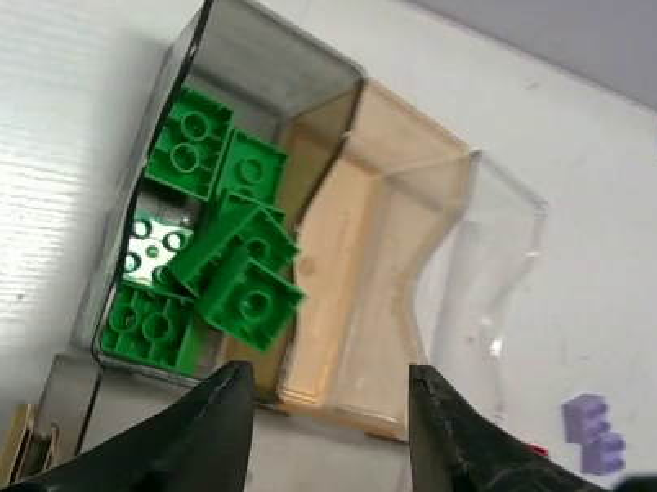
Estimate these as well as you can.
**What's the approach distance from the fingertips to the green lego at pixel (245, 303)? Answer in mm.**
90 mm

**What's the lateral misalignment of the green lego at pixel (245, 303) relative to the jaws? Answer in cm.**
Left: 4.0 cm

